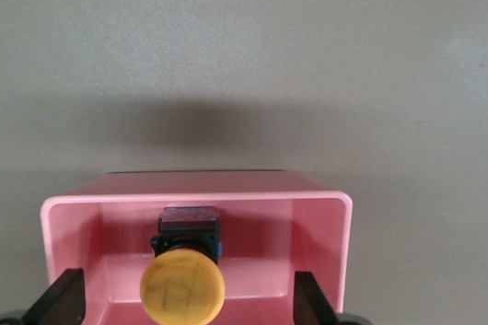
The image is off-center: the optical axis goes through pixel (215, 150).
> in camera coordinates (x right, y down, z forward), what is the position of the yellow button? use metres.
(-0.015, 0.058, 0.154)
